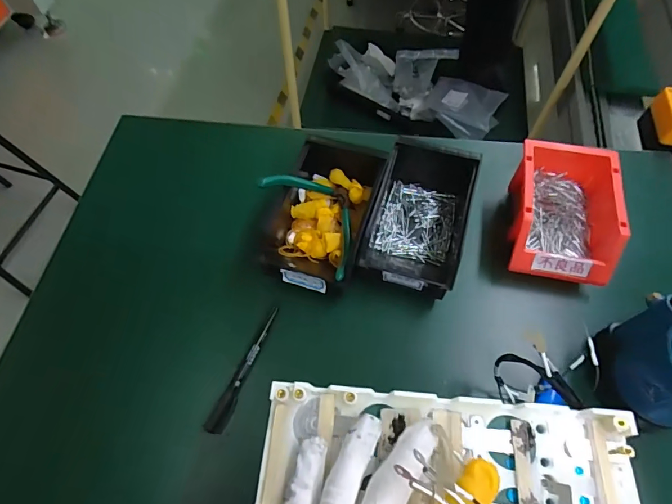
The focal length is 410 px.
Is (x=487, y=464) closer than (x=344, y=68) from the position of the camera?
Yes

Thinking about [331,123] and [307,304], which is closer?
[307,304]

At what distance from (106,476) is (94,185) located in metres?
0.417

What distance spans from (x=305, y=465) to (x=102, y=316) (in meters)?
0.457

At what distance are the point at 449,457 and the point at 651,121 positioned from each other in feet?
2.085

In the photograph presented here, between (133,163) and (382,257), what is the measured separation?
41.8 centimetres

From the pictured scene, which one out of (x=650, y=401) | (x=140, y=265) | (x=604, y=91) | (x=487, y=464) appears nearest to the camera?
(x=487, y=464)

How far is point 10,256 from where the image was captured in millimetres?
1296

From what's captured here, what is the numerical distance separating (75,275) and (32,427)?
18.5 cm

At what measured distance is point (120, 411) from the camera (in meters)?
0.629

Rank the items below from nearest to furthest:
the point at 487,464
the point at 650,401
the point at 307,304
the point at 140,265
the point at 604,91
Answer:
the point at 487,464
the point at 650,401
the point at 307,304
the point at 140,265
the point at 604,91

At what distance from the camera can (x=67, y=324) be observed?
533 millimetres

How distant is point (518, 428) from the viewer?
273 mm

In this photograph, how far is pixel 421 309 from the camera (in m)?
0.482

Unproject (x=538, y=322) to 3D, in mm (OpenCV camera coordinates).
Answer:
(238, 83, 489)

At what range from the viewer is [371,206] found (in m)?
0.462

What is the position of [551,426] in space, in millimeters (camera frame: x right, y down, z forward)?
(144, 116, 277)

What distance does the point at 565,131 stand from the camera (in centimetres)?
128.9

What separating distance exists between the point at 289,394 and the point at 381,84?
145.8cm

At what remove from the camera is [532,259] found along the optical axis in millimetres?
467

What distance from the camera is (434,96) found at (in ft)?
5.087

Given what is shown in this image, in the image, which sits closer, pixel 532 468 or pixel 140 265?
pixel 532 468

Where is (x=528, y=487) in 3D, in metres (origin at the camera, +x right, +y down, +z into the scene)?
(0.119, 0.146, 0.257)
